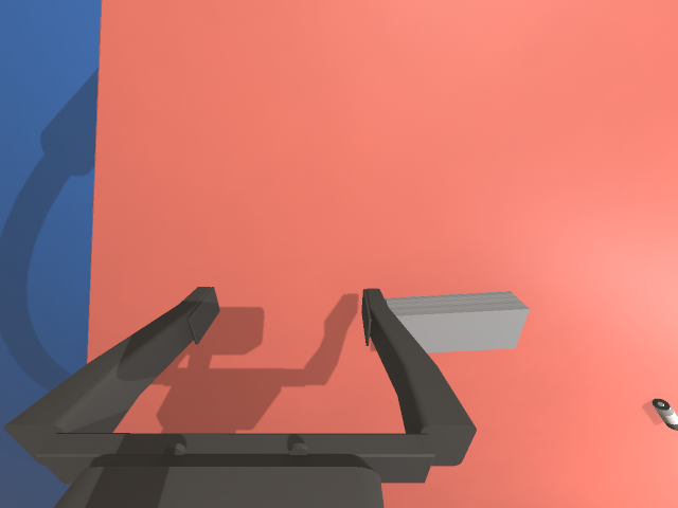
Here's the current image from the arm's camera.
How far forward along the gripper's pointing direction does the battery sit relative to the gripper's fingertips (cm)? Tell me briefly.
Around 1 cm to go.

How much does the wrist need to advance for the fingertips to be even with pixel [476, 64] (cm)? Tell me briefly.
Pixel [476, 64] is 2 cm ahead.

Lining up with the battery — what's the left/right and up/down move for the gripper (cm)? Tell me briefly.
Jog 32 cm right and 13 cm down.

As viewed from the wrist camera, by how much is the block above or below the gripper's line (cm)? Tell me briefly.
Estimate: 2 cm down.

